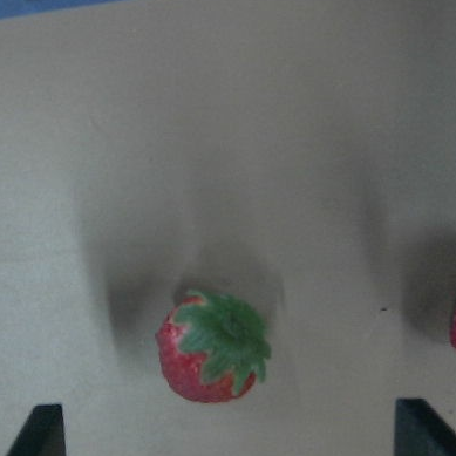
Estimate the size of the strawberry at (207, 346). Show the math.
True size ≈ 3.2 cm
Opposite edges: (158, 346), (269, 346)
Apparent size = 269 - 158 = 111 px
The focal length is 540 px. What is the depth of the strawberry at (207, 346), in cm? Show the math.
Distance from the camera = focal length × true size / apparent size = 540 × 3.2 / 111 = 15.6 cm
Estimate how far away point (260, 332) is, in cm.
16.0
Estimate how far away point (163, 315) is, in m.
0.17
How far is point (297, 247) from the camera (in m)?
0.17
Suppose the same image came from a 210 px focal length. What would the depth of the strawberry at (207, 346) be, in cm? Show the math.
Distance from the camera = focal length × true size / apparent size = 210 × 3.2 / 111 = 6.1 cm
